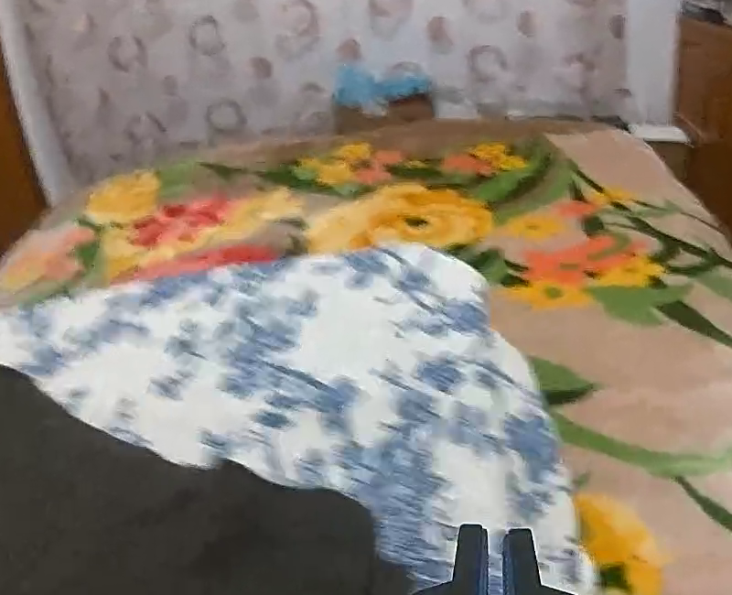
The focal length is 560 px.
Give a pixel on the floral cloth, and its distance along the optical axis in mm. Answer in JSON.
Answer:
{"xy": [323, 357], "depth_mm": 230}

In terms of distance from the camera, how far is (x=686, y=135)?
67.48 inches

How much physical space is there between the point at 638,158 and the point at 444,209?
463 millimetres

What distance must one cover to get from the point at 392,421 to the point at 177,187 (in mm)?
1201

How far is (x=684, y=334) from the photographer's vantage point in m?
0.585

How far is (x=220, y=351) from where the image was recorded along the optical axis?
0.248m

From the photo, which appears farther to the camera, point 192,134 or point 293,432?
point 192,134

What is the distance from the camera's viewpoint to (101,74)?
1887 mm

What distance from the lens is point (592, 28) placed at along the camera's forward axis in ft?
5.447

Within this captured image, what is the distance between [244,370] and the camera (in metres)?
0.234

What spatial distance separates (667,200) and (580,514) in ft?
2.267

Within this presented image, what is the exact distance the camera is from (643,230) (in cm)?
80.1

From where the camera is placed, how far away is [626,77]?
175.1cm

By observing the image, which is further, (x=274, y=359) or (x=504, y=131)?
(x=504, y=131)

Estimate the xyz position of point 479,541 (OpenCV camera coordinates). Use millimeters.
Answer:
(22, 49, 105)

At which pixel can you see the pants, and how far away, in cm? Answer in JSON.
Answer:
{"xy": [94, 567], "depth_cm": 15.8}

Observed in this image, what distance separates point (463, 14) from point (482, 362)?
182.3 cm

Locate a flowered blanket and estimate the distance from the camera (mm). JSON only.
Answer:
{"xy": [689, 375], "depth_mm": 531}

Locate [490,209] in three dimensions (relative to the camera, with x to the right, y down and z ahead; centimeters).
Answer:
(20.5, -15.2, 92.9)

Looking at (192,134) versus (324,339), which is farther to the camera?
(192,134)
